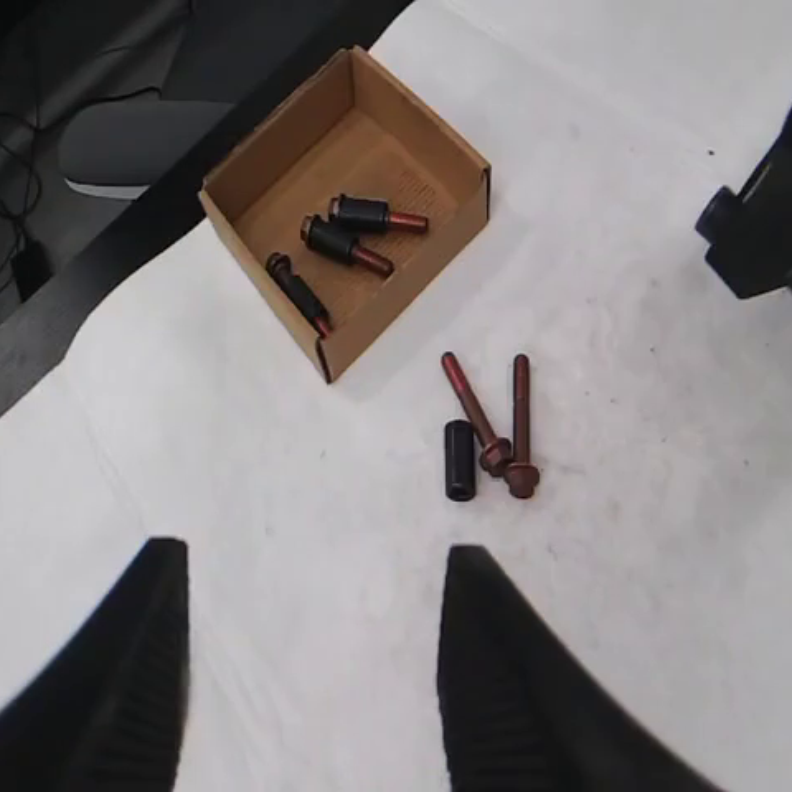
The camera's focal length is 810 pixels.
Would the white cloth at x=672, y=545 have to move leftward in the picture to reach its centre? yes
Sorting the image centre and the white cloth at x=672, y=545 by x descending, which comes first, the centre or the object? the object
